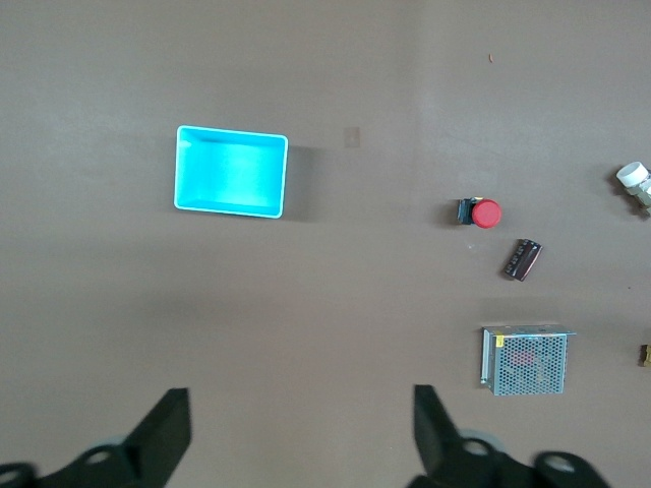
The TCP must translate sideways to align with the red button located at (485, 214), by 21.9 centimetres to the right.
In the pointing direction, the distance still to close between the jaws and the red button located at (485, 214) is 36.8 centimetres.
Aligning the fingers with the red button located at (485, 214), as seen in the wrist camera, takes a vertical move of 7.6 centimetres up.
